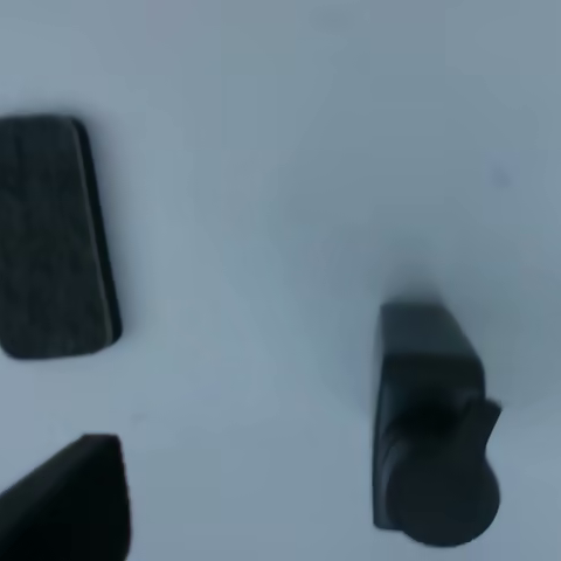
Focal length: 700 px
(1) Which direction and how far sideways to align the fingertips with the eraser? Round it. Answer in a sentence.
Solution: The arm's lateral step to align the jaws with the eraser is 5 in left.
(2) From the camera, how far is the pump bottle? Round it. Answer in a sentence.
Solution: Seen from the camera, the pump bottle lies at a depth of 8 in.
(3) In the approach direction, what's the distance between the fingertips and the eraser? Round it. Answer in a sentence.
Solution: Projected onto the approach axis, the distance from the fingertips to the eraser comes to 7 in.
(4) hand lined up w/ the pump bottle to within 0.8 in? (yes/no)
Solution: No
